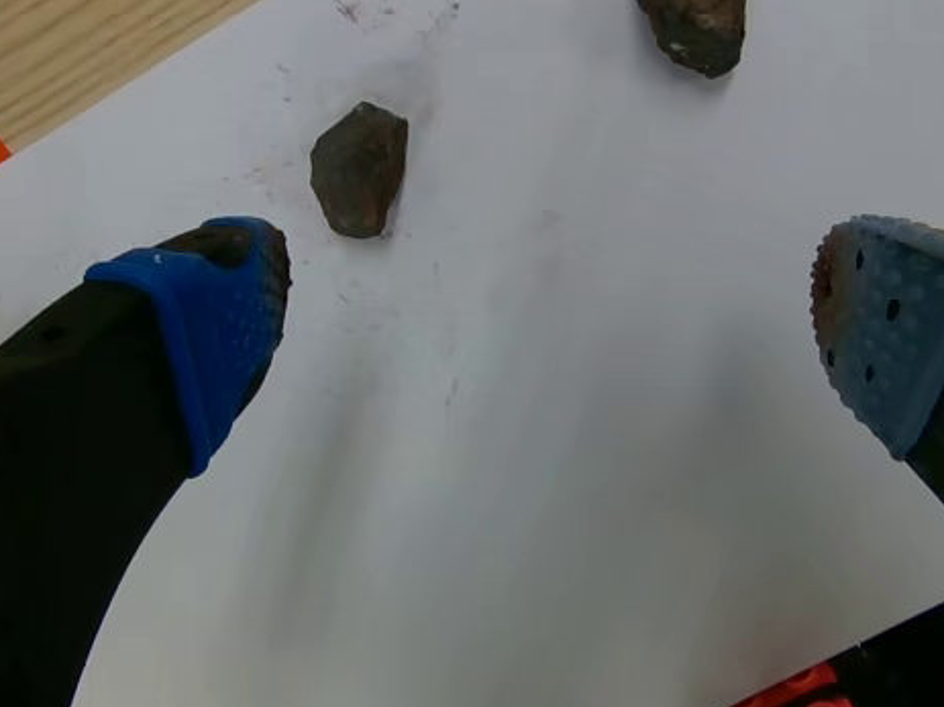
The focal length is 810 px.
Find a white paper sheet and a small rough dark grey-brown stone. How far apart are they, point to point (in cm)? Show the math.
White paper sheet: at (547, 477), depth ≈ 19.6 cm
Small rough dark grey-brown stone: at (357, 159), depth ≈ 16.6 cm
Offset in the image plane ≈ 8.5 cm
Depth offset = 19.6 - 16.6 = 3.0 cm
Straight-line distance = √(offset in the image plane² + depth offset²) = √(8.5² + 3.0²) = 9.0 cm
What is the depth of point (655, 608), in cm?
20.3
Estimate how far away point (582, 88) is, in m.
0.18
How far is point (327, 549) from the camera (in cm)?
20.0
